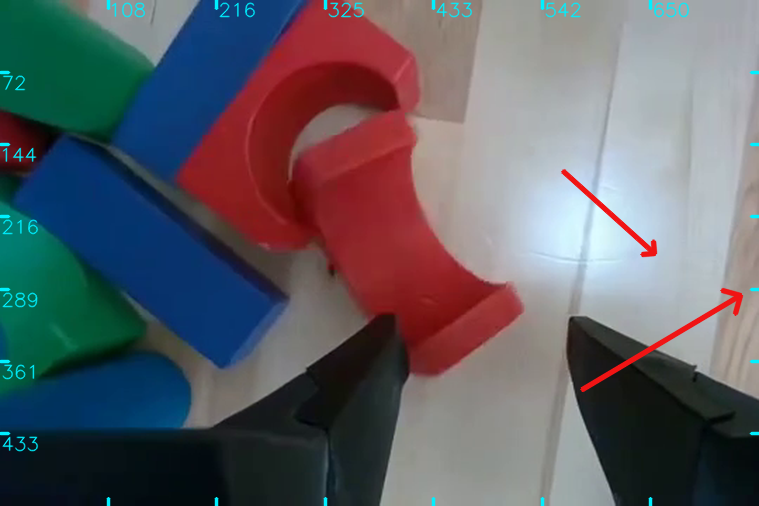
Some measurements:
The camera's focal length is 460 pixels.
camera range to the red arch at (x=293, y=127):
131 mm
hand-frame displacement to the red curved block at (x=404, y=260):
left: 21 mm / up: 15 mm / forward: 11 mm
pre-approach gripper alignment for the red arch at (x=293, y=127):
left: 55 mm / up: 44 mm
